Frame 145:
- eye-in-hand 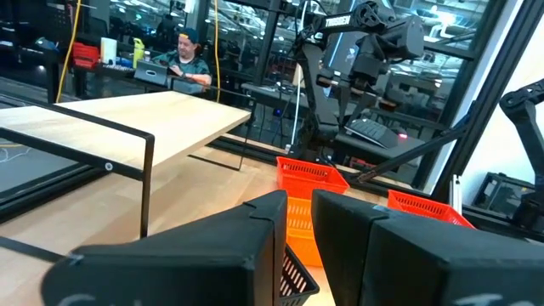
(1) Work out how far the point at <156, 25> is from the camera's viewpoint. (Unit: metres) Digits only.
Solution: 2.38
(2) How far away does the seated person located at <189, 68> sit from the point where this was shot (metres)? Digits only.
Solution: 2.22
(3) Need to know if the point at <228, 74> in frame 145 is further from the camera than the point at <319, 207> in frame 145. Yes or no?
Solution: Yes.
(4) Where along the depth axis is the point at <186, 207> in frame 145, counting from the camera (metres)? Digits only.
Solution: 0.43
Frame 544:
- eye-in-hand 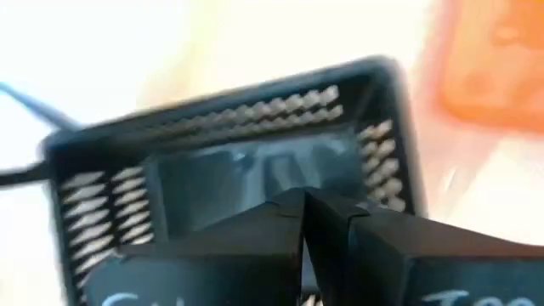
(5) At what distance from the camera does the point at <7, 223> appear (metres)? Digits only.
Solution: 0.20
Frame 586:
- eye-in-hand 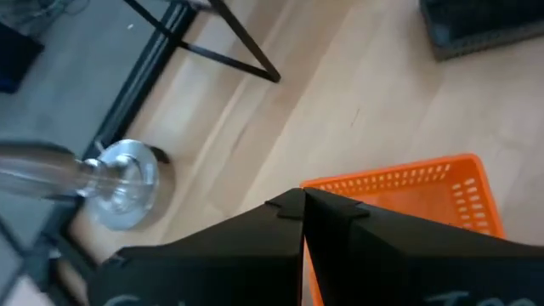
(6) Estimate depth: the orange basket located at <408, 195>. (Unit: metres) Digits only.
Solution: 0.28
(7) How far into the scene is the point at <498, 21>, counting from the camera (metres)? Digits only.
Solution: 0.29
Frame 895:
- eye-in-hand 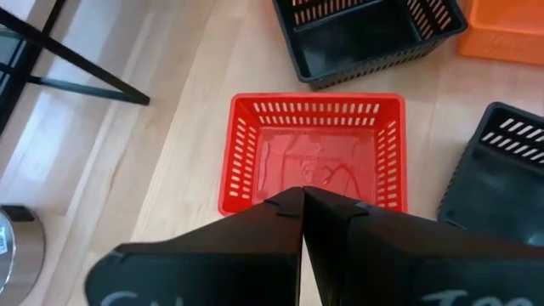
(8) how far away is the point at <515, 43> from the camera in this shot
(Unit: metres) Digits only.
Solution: 0.25
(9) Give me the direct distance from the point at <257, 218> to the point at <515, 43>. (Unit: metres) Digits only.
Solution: 0.31
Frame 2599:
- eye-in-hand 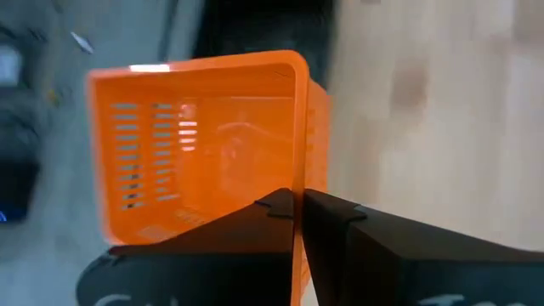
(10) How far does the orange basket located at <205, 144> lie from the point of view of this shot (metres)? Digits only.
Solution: 0.24
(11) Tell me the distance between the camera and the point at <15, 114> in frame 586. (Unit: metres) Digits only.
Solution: 2.05
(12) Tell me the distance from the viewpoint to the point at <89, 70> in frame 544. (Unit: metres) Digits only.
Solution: 0.17
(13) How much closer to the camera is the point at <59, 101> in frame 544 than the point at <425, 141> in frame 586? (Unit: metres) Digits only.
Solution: 0.10
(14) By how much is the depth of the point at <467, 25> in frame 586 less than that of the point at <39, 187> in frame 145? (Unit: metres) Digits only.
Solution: 0.08
